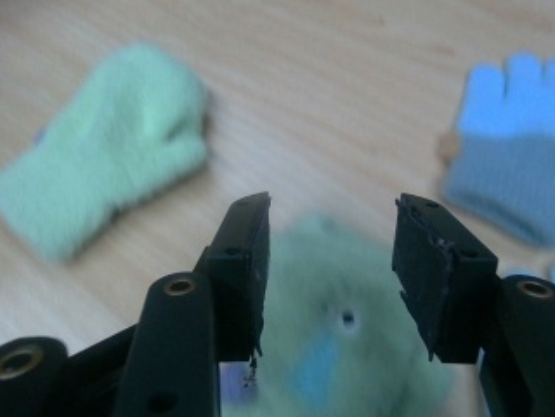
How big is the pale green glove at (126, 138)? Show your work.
Real size ≈ 11.0 cm
Endpoints: (24, 241), (192, 73)
Size in the image = sqrt((192 - 24)^2 + (241 - 73)^2) = 238 px
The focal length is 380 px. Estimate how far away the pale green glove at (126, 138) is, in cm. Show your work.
Distance from the camera = focal length * real size / size in the image = 380 * 11.0 / 238 = 17.6 cm
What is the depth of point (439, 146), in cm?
20.3
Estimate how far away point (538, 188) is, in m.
0.173
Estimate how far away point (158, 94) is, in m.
0.187
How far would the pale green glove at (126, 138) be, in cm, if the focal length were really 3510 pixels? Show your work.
Distance from the camera = focal length * real size / size in the image = 3510 * 11.0 / 238 = 162.2 cm
